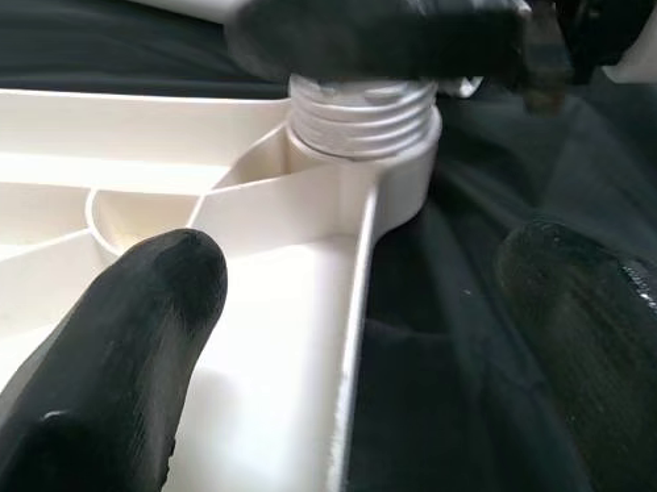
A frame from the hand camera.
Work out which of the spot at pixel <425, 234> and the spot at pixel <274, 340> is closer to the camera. the spot at pixel <274, 340>
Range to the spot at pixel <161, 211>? 0.184 m
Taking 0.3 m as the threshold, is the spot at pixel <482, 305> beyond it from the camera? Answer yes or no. no
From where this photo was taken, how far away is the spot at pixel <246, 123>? 0.206 m
